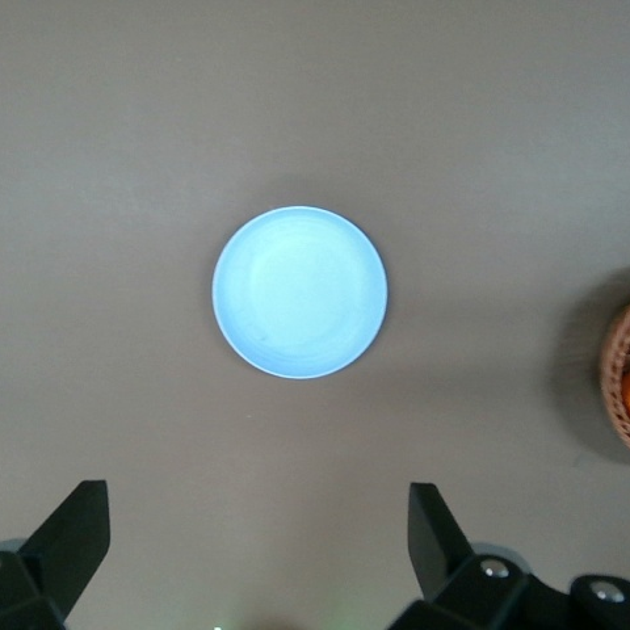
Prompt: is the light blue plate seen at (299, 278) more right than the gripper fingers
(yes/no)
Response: Yes.

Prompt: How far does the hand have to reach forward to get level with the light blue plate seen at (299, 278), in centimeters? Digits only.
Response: 44.3

